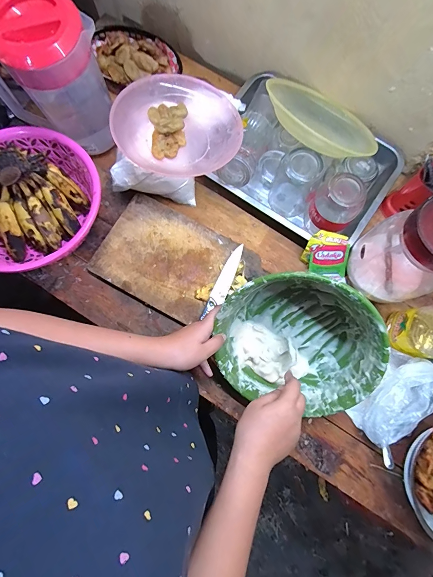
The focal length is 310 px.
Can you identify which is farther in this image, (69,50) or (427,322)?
(427,322)

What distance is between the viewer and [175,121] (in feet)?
1.747

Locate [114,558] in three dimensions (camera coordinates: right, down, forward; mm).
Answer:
(-64, 168, 192)

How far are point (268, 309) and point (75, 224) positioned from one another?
14.69 inches

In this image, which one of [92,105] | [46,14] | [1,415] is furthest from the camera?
[92,105]

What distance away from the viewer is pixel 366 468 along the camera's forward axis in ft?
1.701

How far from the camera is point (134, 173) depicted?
1.753 ft

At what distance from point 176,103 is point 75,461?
0.574 meters

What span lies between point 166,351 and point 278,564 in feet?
3.977

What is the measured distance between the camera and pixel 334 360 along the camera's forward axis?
51.4 centimetres

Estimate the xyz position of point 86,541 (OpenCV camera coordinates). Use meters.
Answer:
(-0.080, 0.156, 0.191)

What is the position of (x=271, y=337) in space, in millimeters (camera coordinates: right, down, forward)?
(94, 85, 529)

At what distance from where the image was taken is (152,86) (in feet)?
1.764

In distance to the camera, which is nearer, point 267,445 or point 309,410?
point 267,445

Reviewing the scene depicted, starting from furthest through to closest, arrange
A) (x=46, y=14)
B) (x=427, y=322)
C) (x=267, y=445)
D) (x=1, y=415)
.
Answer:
(x=427, y=322)
(x=46, y=14)
(x=267, y=445)
(x=1, y=415)

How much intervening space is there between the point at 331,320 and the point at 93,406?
0.377 metres

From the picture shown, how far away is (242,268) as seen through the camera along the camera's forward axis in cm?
56.7

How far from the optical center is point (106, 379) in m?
0.299

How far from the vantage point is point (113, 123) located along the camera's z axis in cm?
52.2

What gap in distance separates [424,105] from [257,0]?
1.107 feet

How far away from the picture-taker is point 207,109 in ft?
1.872

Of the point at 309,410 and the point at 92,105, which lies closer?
the point at 309,410

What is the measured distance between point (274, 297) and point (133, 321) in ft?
0.832
